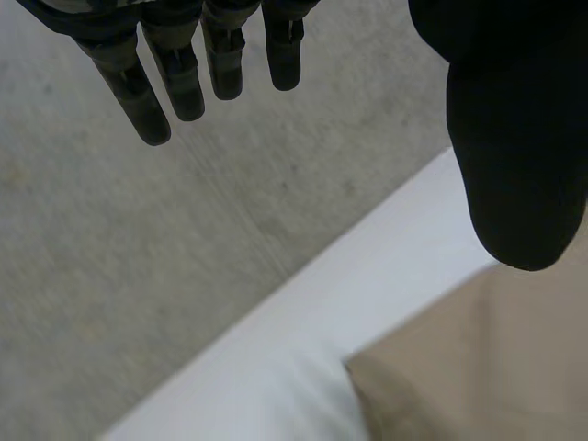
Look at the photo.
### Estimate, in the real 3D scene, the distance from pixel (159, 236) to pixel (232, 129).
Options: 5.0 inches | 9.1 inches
9.1 inches

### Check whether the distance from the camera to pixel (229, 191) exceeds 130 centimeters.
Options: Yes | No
No

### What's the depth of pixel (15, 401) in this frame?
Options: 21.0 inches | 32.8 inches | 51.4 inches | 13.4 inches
21.0 inches

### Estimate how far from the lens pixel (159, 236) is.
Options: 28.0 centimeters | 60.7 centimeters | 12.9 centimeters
60.7 centimeters

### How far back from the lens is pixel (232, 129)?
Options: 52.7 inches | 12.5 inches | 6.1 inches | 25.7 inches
25.7 inches

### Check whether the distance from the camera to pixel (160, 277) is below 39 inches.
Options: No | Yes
Yes

